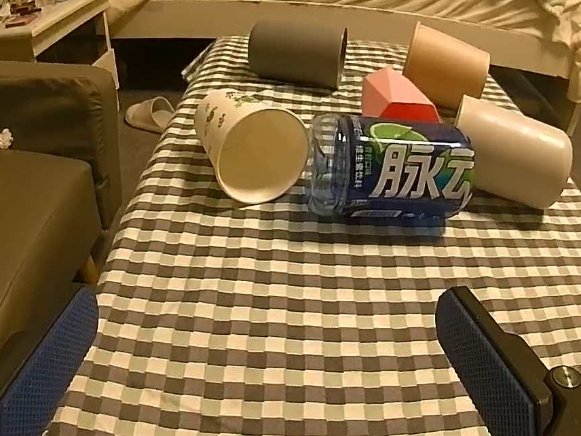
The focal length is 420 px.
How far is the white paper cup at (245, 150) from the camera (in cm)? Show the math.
True size: about 6.7 cm
Edges: (229, 195), (263, 103)
Size in the image = sqrt((263 - 229)^2 + (195 - 103)^2) = 98 px
Depth = focal length * true size / size in the image = 420 * 6.7 / 98 = 28.7 cm
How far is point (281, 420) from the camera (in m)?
0.17
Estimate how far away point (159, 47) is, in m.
1.69
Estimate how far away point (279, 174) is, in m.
0.30
